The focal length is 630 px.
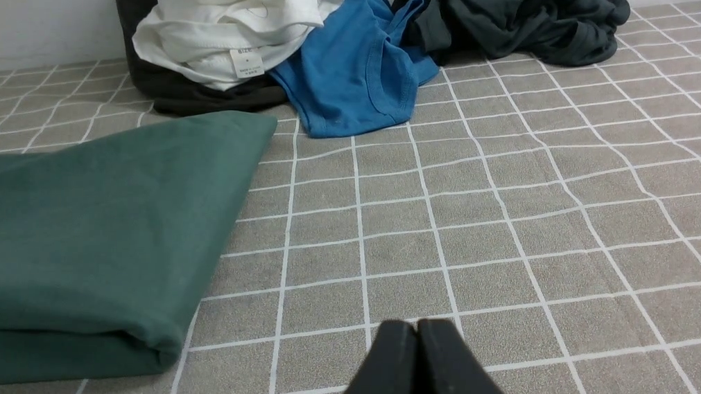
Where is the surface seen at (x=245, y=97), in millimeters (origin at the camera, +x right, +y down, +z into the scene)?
(-96, -91, 590)

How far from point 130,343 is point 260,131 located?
0.699ft

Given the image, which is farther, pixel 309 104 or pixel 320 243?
pixel 309 104

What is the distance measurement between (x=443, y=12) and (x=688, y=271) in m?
0.38

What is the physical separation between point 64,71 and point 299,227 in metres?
0.46

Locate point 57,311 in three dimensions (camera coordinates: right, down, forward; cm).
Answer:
(-14.0, 5.5, 31.3)

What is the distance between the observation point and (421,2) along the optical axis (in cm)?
64.1

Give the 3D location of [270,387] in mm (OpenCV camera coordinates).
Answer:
(-40, 95, 316)

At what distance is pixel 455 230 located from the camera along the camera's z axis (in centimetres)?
40.5

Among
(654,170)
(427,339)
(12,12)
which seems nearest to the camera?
(427,339)

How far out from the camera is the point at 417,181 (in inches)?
18.41

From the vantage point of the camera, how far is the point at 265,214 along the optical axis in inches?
17.69

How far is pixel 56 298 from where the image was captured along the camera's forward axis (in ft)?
1.04

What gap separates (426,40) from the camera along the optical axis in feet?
2.08

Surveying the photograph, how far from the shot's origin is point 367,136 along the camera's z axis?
1.771 ft

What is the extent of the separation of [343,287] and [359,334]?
41mm

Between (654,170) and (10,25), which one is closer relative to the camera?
(654,170)

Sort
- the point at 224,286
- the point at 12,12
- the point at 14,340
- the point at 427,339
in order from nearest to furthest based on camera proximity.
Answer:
the point at 427,339 → the point at 14,340 → the point at 224,286 → the point at 12,12

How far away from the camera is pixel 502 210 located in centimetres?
42.4

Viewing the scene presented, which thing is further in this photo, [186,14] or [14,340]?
[186,14]

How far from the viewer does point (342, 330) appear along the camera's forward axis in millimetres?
344

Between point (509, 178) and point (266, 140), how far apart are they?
18.9 cm

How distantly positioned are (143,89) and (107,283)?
356 millimetres
